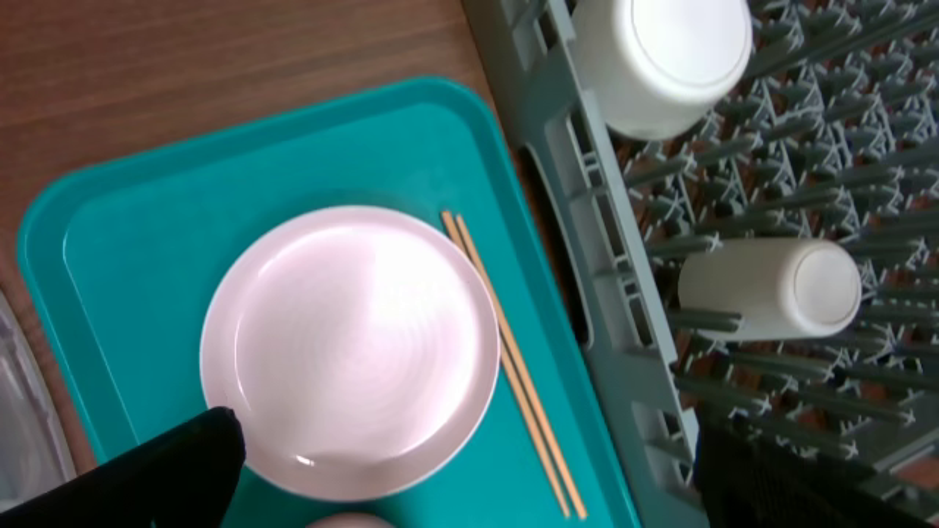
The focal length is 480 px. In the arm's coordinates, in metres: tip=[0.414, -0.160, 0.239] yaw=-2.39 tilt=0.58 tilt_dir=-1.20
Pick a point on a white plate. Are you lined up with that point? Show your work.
White plate: at (349, 358)
Where the gripper would land: (387, 339)
Gap right in the picture ≈ -0.024 m
Gap up in the picture ≈ -0.013 m
Picture right, in the arm's axes = (cos(yaw), sin(yaw)) = (cos(-2.39), sin(-2.39)) = (-0.731, -0.683)
Picture up, in the arm's axes = (-sin(yaw), cos(yaw)) = (0.683, -0.731)
Move = gap right × picture right + gap up × picture up = -0.024 × (-0.731, -0.683) + (-0.013) × (0.683, -0.731) = (0.009, 0.026) m
Target = tip + move = (0.414, -0.160) + (0.009, 0.026) = (0.423, -0.134) m
Distance to move = √(0.009² + 0.026²) = 0.028 m
Lined up (within 0.02 m)? 0.028 ≥ 0.02, so no
